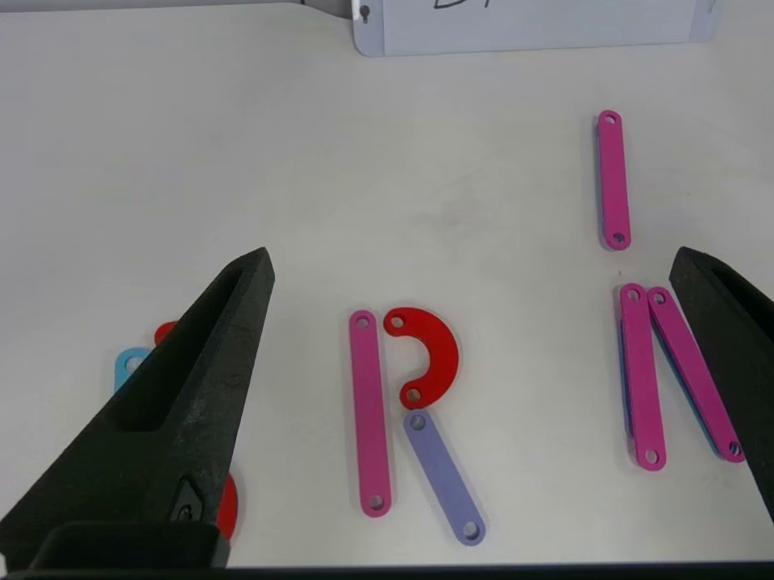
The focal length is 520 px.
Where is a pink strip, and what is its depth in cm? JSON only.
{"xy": [371, 425], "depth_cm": 32.4}
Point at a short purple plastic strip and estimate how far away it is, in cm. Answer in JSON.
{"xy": [421, 429], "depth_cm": 32.8}
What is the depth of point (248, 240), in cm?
36.8
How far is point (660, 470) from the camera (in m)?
0.343
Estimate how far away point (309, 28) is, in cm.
45.7
